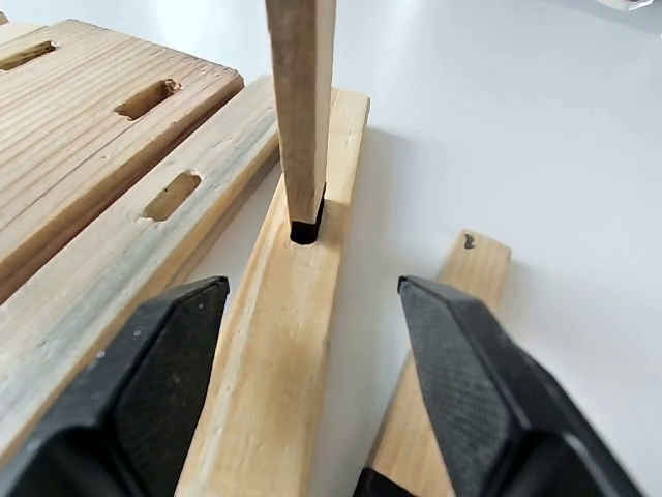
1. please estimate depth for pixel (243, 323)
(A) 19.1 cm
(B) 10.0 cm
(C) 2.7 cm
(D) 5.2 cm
(B)
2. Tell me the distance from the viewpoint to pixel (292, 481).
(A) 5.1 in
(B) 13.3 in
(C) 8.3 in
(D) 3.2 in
(D)
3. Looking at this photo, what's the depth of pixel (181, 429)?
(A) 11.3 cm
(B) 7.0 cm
(B)
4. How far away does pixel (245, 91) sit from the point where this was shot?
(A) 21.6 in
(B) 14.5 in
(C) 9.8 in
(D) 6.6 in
(D)
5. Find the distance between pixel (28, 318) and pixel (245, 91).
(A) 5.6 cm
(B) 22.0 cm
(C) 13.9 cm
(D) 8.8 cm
(C)
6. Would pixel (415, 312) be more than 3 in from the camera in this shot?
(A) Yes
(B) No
(A)
